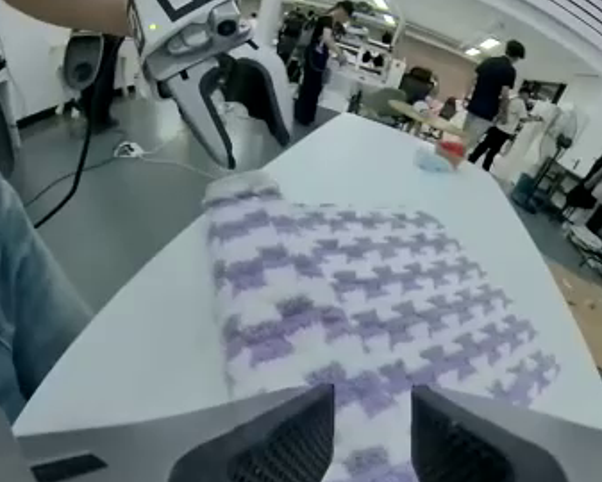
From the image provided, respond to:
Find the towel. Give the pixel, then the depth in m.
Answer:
(347,291), 0.282 m

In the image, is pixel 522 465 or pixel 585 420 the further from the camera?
pixel 585 420

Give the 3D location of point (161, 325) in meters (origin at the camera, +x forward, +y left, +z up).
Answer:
(0.224, 0.121, -0.070)

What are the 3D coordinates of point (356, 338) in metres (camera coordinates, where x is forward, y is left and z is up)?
(0.236, -0.049, -0.089)

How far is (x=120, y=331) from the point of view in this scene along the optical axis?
213mm

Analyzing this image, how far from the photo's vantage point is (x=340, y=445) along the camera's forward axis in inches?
6.55

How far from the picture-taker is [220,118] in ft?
0.800

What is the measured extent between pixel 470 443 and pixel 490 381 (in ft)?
0.735

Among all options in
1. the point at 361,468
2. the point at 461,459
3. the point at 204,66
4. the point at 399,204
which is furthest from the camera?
the point at 399,204

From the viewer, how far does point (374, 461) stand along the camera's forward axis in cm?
15.8

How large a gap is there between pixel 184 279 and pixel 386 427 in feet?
0.739

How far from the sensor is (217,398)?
184mm

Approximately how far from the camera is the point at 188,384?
19.0cm

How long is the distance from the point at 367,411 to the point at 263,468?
152mm

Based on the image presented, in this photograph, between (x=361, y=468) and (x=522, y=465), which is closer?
(x=522, y=465)

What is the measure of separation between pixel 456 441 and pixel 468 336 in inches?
9.28

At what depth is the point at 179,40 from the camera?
22.4 cm

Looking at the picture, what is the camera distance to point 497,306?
0.295m
